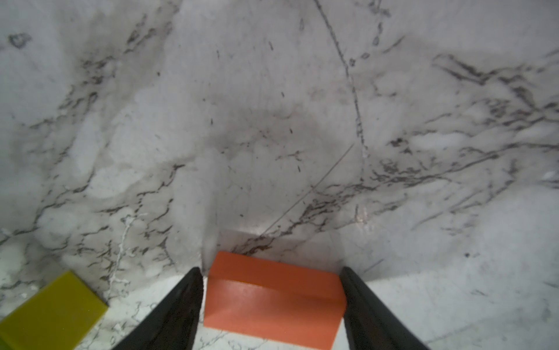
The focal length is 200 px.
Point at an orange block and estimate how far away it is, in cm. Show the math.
Position in the image: (268, 299)
Edge pixels: (207, 287), (343, 314)
Size in pixels = √((343 - 207)² + (314 - 287)²) = 139 px
Real size ≈ 5.9 cm
Distance = focal length × real size / size in pixels = 200 × 5.9 / 139 = 8.5 cm
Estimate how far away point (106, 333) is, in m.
0.116
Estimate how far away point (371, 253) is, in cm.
9.2
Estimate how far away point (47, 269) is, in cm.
10.6
